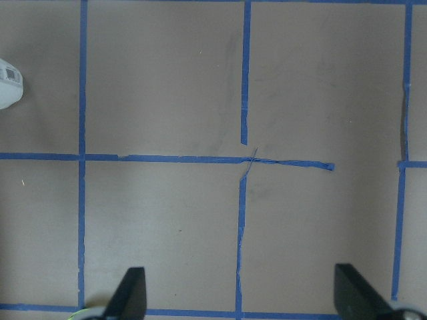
1. alignment move for the tube at (x=7, y=83)? A rough figure will do. Answer in a sentence.
Aligning the claw with the tube at (x=7, y=83) in the tool frame takes 29 cm left and 13 cm up.
2. The tube at (x=7, y=83): still ahead of the fingertips after they advance 50 cm in the direction they face?
No
